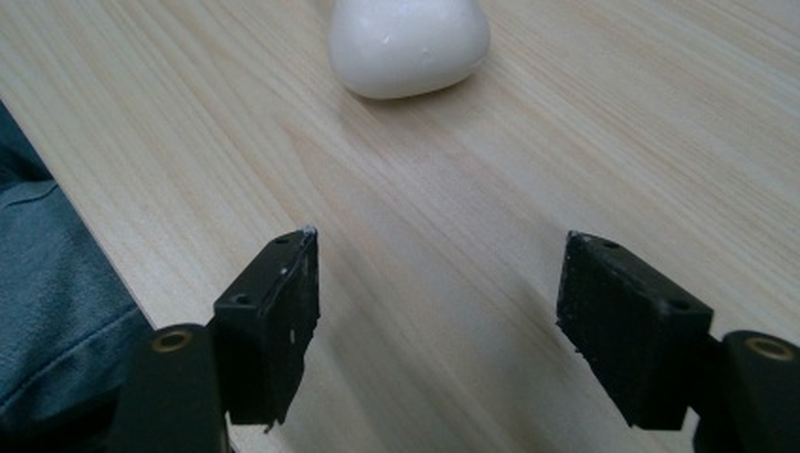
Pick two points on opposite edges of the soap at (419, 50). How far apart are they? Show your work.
True span ≈ 5.0 cm
Edge pixels: (329, 50), (487, 50)
Span in the image = 487 - 329 = 158 px
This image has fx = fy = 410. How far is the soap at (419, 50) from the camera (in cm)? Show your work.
Depth = focal length × true span / span in the image = 410 × 5.0 / 158 = 13.0 cm
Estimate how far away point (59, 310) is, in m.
0.212
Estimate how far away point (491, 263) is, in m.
0.124
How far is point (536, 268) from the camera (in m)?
0.123
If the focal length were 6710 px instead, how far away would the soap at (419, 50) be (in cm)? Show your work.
Depth = focal length × true span / span in the image = 6710 × 5.0 / 158 = 212.3 cm
